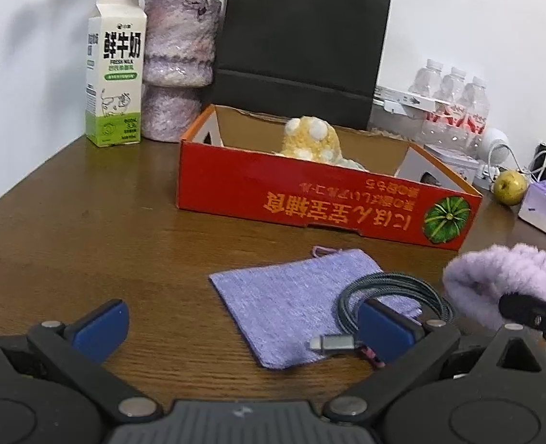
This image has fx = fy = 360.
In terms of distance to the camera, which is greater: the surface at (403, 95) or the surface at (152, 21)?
The surface at (403, 95) sits farther back.
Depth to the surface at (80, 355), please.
Estimated at 7.3 centimetres.
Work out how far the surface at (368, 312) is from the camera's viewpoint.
13.1 centimetres from the camera.
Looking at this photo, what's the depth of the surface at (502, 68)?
About 63.9 centimetres from the camera.
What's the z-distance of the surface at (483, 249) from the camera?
40.1 centimetres.
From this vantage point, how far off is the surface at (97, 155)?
Maybe 45.4 centimetres.
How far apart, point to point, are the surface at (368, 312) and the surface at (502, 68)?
Roughly 80.2 centimetres.
